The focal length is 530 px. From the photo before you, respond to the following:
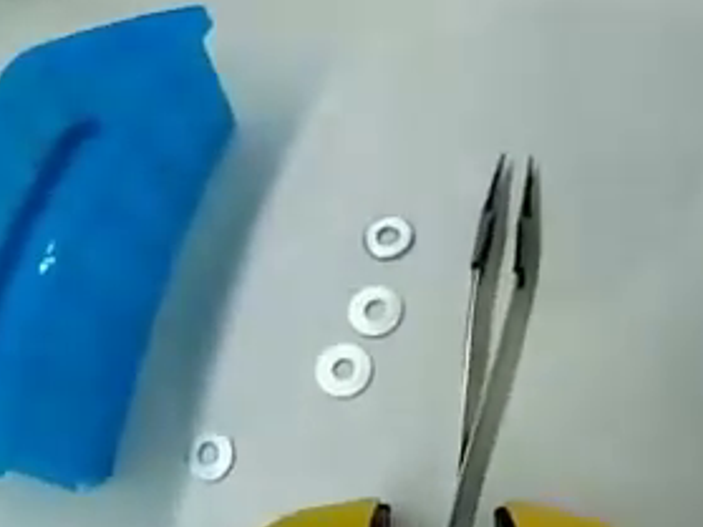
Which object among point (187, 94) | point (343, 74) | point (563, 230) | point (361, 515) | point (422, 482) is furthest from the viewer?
point (343, 74)

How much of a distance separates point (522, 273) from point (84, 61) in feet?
0.68

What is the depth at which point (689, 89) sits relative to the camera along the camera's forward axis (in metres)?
0.17

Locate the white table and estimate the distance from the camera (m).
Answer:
(618, 44), 0.196 m

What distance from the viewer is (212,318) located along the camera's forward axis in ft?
0.56

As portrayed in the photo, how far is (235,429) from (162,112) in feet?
0.34

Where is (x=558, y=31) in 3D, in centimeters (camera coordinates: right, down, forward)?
(8.9, -10.4, 20.8)

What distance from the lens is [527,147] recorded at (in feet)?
0.58

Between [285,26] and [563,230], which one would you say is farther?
[285,26]

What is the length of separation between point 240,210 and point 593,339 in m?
0.13

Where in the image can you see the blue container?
(51, 245)

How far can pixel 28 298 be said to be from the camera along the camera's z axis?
7.66 inches

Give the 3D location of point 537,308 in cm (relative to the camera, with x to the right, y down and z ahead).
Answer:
(5.4, 1.4, 14.7)

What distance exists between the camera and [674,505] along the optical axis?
0.356 feet

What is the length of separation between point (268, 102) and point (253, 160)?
0.03 metres

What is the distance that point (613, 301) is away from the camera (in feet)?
0.46

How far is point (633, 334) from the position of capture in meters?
0.14

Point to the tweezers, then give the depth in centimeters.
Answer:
(480,321), 14.9 centimeters

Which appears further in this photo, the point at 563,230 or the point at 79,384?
the point at 563,230

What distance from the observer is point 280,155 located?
0.663 ft
